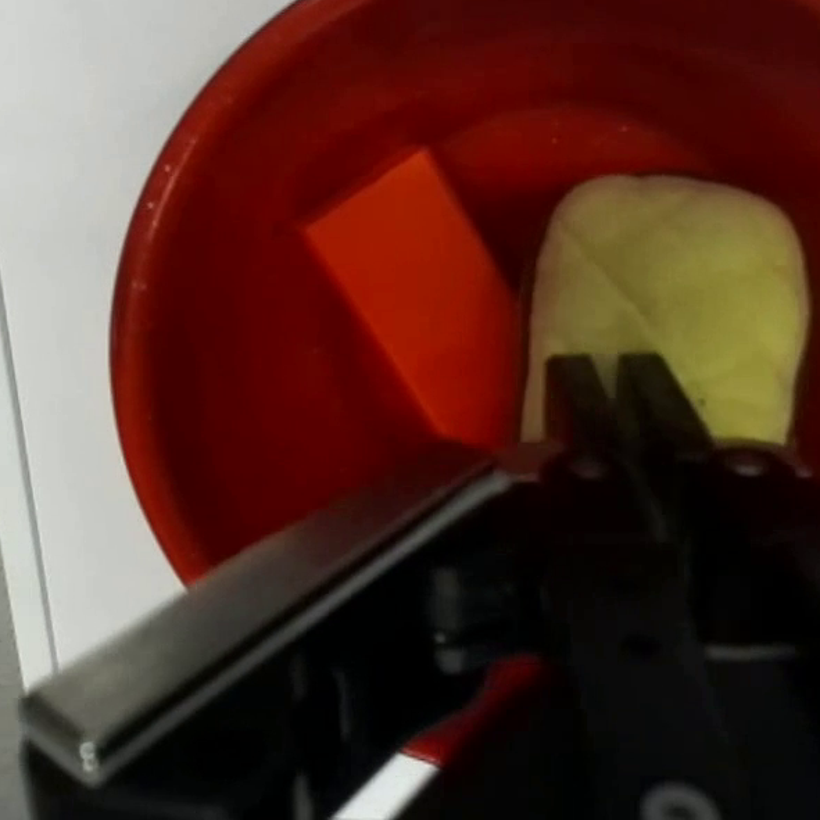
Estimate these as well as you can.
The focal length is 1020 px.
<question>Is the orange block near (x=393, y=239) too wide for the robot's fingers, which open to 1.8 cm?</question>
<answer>Yes</answer>
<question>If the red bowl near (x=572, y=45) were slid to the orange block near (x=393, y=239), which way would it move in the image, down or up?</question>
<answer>Down</answer>
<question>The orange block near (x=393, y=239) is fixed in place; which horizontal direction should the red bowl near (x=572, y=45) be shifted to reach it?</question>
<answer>Left</answer>
